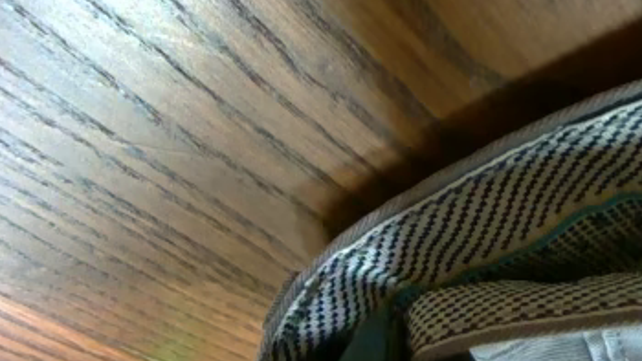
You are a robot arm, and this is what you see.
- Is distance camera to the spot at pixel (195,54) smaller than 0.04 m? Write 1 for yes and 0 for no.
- 0
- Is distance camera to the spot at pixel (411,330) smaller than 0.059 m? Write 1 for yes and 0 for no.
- 0
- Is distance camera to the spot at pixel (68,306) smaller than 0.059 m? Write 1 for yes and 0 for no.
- 0
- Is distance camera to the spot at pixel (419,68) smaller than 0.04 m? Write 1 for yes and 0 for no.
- 0
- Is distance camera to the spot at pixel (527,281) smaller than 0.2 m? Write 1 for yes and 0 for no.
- 1
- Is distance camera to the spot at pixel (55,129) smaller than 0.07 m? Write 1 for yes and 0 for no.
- 0
